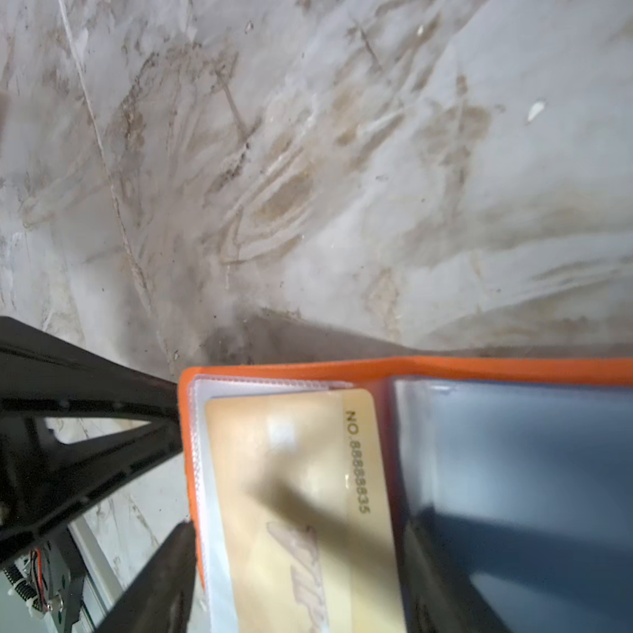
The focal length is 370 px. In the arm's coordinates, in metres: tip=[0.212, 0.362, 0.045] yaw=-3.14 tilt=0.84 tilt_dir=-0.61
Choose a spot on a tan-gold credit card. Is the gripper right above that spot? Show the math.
Tan-gold credit card: at (294, 446)
Going straight down, the gripper lands at: (318, 527)
Error right in the picture ≈ -0.007 m
Error up in the picture ≈ 0.019 m
Picture right, in the arm's axes = (cos(yaw), sin(yaw)) = (cos(-3.14), sin(-3.14)) = (-1.000, -0.002)
Picture up, in the arm's axes = (-sin(yaw), cos(yaw)) = (0.002, -1.000)
Move = error right × picture right + error up × picture up = -0.007 × (-1.000, -0.002) + 0.019 × (0.002, -1.000) = (0.007, -0.019) m
Goal = tip + move = (0.212, 0.362) + (0.007, -0.019) = (0.219, 0.343) m
Length of the move = √(0.007² + (-0.019)²) = 0.02025 m
Lined up (within 0.02 m)? 0.02025 ≥ 0.02, so no
